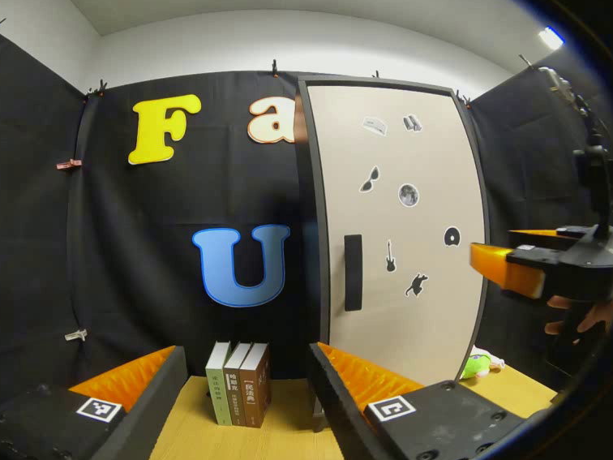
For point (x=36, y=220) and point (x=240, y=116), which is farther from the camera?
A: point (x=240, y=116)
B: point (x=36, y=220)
A: point (x=240, y=116)
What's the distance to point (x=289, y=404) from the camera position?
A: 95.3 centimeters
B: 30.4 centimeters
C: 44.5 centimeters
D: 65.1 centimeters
D: 65.1 centimeters
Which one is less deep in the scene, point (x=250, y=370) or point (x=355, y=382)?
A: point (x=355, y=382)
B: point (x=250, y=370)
A: point (x=355, y=382)
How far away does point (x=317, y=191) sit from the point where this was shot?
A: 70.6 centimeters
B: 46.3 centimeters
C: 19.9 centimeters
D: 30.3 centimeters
B: 46.3 centimeters
